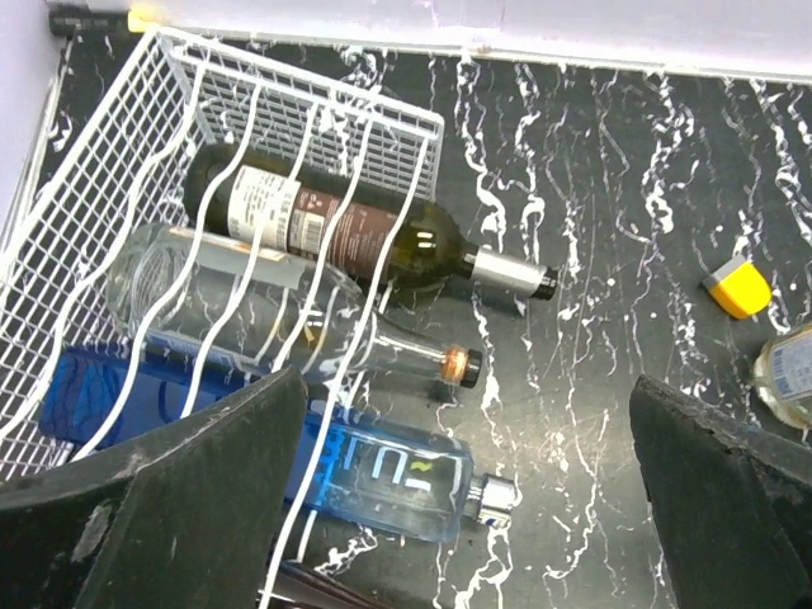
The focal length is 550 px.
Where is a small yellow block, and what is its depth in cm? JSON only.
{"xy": [737, 286], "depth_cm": 50.2}
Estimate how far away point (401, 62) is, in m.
0.562
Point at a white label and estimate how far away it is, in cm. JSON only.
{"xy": [805, 377], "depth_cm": 43.2}
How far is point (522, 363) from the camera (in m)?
0.471
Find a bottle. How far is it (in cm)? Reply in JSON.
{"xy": [432, 254], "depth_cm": 42.9}
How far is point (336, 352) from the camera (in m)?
0.408
